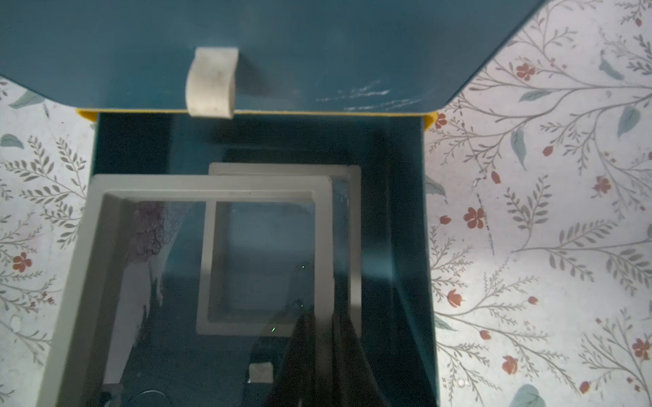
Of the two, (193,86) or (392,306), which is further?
(392,306)

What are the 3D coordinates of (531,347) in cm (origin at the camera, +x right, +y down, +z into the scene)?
(15.4, 10.2, 16.8)

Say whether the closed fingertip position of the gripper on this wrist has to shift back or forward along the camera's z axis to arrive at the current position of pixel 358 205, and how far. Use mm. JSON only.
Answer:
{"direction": "forward", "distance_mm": 75}

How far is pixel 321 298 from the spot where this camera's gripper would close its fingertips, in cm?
1.2

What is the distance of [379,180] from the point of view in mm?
184

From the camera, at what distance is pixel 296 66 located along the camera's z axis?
83mm

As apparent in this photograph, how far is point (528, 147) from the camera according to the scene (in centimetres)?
19.1

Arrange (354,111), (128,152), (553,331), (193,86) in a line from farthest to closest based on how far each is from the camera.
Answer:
(553,331) > (128,152) > (354,111) > (193,86)

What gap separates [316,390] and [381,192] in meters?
0.132

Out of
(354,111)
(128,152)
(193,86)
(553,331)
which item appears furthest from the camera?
(553,331)

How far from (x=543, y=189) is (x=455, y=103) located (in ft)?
0.314

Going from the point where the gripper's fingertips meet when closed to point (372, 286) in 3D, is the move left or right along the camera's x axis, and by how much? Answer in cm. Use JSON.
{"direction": "right", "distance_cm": 3.7}

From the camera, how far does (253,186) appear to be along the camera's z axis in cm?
11.5

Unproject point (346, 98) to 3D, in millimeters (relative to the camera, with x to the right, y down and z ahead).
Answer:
(10, -42, 100)

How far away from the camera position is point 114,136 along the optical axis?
138mm

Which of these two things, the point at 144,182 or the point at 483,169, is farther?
the point at 483,169

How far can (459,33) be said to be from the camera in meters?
0.068

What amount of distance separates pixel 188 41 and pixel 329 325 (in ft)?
0.348

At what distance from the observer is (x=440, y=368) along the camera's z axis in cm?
16.7

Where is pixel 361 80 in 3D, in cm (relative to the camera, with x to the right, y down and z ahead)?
(1.5, -4.4, 8.9)

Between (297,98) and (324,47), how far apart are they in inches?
1.16

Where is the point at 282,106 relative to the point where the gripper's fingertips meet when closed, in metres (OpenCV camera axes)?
(-0.020, -0.092, 0.012)

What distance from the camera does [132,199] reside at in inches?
5.00

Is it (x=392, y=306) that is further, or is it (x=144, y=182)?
(x=392, y=306)

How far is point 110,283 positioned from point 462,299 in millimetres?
227

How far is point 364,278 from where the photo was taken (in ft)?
0.575

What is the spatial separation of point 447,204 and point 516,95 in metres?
0.112
